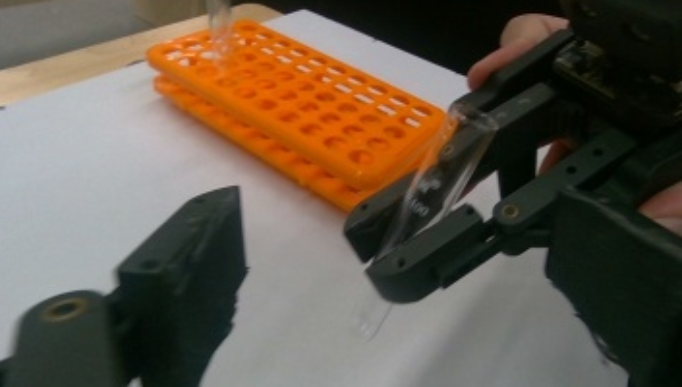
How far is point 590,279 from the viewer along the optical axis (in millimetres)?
82

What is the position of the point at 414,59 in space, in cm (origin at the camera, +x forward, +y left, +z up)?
(53.5, -9.4, 17.1)

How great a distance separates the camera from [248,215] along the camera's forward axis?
11.88 inches

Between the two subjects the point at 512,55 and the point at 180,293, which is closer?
the point at 180,293

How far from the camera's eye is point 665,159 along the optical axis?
0.114 metres

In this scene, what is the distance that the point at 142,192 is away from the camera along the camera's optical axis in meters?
0.304

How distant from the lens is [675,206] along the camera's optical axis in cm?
11.5

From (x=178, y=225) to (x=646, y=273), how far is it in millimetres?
88

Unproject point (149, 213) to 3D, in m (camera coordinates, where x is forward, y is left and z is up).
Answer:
(0.291, 0.132, -0.014)

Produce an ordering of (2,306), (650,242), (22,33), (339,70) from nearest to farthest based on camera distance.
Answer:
(650,242) → (2,306) → (339,70) → (22,33)

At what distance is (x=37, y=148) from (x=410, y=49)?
1.022 metres

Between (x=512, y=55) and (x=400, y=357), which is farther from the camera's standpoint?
(x=400, y=357)

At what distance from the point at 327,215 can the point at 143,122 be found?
0.612 ft

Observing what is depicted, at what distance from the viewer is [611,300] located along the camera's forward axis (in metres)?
0.077

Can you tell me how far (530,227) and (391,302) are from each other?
4.8cm

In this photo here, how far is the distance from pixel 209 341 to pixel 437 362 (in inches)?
7.13

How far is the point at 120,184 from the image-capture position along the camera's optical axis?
0.308 metres

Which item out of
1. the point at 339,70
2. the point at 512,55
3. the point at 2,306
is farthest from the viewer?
the point at 339,70

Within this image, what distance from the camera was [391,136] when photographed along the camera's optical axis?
323 millimetres

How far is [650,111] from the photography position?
0.122 metres

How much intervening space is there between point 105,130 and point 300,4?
114.0 cm

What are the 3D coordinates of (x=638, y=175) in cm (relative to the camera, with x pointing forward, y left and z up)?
(11.5, -8.4, 0.5)

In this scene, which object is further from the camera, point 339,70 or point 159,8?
point 159,8
